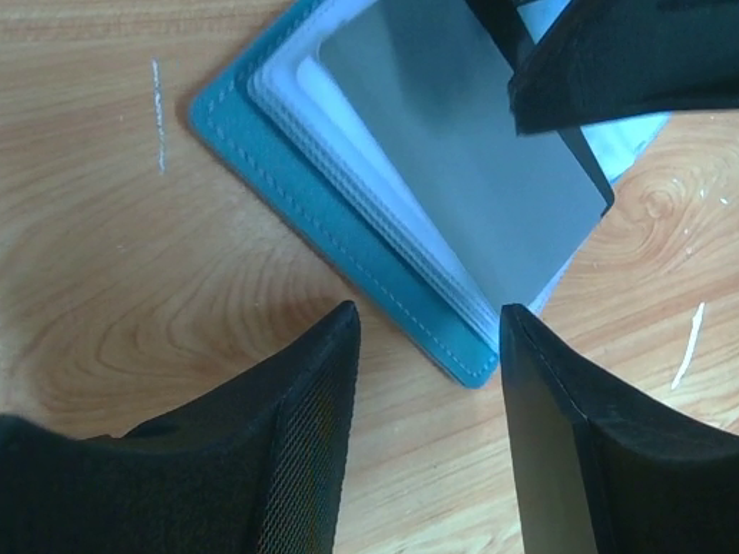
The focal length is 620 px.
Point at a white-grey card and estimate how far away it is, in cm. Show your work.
Position in the image: (507, 193)
Edge pixels: (375, 6), (560, 268)
Size in the image = sqrt((560 - 375)**2 + (268 - 6)**2) = 321 px
Physical size ~ 8.4 cm
Distance from the camera = focal length * physical size / size in the image = 620 * 8.4 / 321 = 16.2 cm
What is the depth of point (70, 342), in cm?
12.1
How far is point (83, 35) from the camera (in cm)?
11.8
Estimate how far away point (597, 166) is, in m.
0.179
